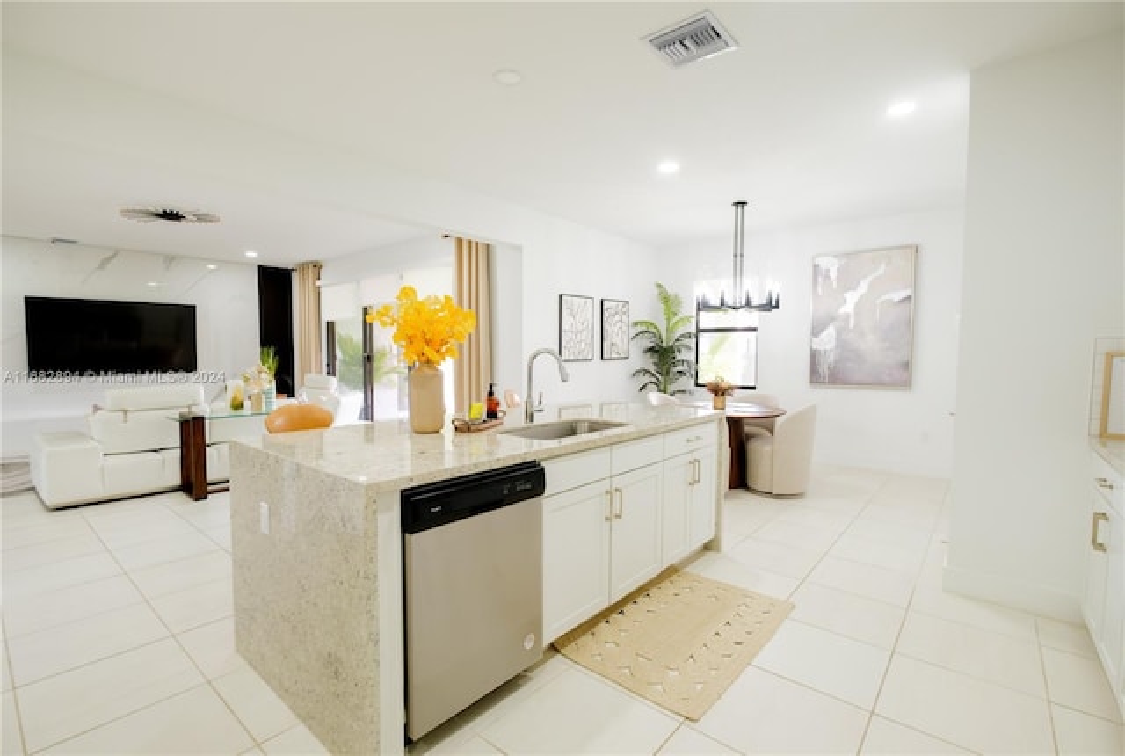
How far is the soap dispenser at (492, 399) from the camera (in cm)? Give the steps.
Opposite edges: (492, 383), (493, 419)
Actual span ~ 18.3 cm
Apparent span = sqrt((493 - 492)**2 + (419 - 383)**2) = 36 px
Focal length ~ 530 px
Distance from the camera = focal length * actual span / apparent span = 530 * 18.3 / 36 = 269.4 cm
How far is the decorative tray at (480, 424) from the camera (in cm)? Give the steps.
Opposite edges: (452, 424), (503, 424)
Actual span ~ 23.2 cm
Apparent span = 503 - 452 = 51 px
Distance from the camera = focal length * actual span / apparent span = 530 * 23.2 / 51 = 241.1 cm
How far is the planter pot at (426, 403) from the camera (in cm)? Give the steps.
Opposite edges: (424, 363), (427, 434)
Actual span ~ 30.4 cm
Apparent span = sqrt((427 - 424)**2 + (434 - 363)**2) = 71 px
Distance from the camera = focal length * actual span / apparent span = 530 * 30.4 / 71 = 226.9 cm
